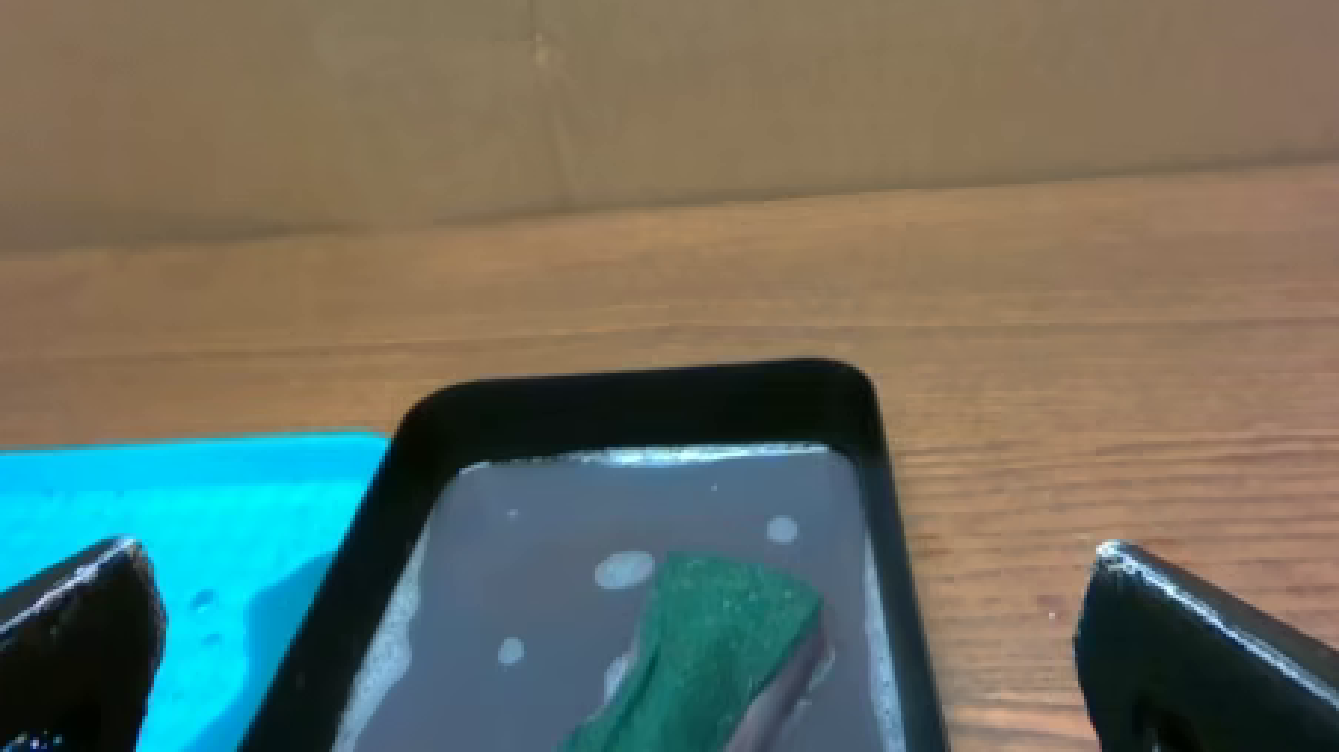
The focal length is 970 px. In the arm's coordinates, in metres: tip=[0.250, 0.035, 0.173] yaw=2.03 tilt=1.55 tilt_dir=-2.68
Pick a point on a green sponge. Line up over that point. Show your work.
Green sponge: at (730, 640)
Spot straight below the gripper: below the image
Error right in the image ~ 0.009 m
Error up in the image ~ 0.145 m
Image right, in the arm's axes = (cos(yaw), sin(yaw)) = (cos(2.03), sin(2.03)) = (-0.443, 0.896)
Image up, in the arm's axes = (-sin(yaw), cos(yaw)) = (-0.896, -0.443)
Move = error right * image right + error up * image up = 0.009 * (-0.443, 0.896) + 0.145 * (-0.896, -0.443) = (-0.134, -0.056) m
New position = tip + move = (0.250, 0.035) + (-0.134, -0.056) = (0.116, -0.021) m
Length of the move = sqrt((-0.134)**2 + (-0.056)**2) = 0.145 m
Already lined up (within 0.02 m)? 0.145 >= 0.02, so no
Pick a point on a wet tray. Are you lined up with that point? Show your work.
Wet tray: at (567, 478)
Spot straight below the gripper: below the image
Error right in the image ~ -0.050 m
Error up in the image ~ 0.244 m
Image right, in the arm's axes = (cos(yaw), sin(yaw)) = (cos(2.03), sin(2.03)) = (-0.443, 0.896)
Image up, in the arm's axes = (-sin(yaw), cos(yaw)) = (-0.896, -0.443)
Move = error right * image right + error up * image up = -0.050 * (-0.443, 0.896) + 0.244 * (-0.896, -0.443) = (-0.196, -0.153) m
New position = tip + move = (0.250, 0.035) + (-0.196, -0.153) = (0.054, -0.118) m
Length of the move = sqrt((-0.196)**2 + (-0.153)**2) = 0.249 m
Lined up (within 0.02 m)? 0.249 >= 0.02, so no
